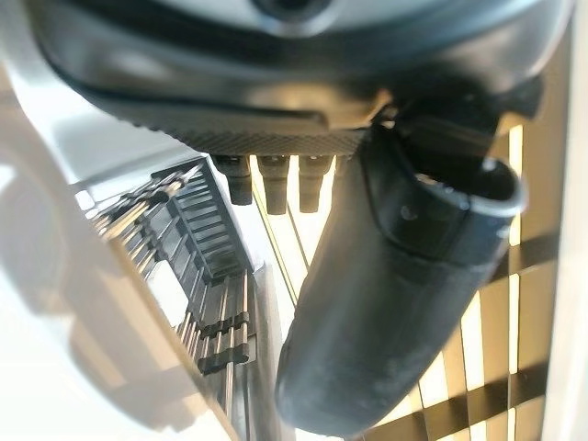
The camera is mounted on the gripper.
What's farther from the viewpoint: the point at x=39, y=192 or the point at x=497, y=130?
point at x=39, y=192
How far away does the point at x=125, y=302 sit from the point where this was shot? Use inches. Digits only.
4.1
How far does the point at x=61, y=323 sit from the point at x=349, y=220? Use inches. Digits only.
3.9
camera to the point at x=209, y=128 distance pls
Use inches. Digits only.
2.7
Tell me: the point at x=160, y=324 or the point at x=349, y=220, which is nearer the camera?
point at x=349, y=220
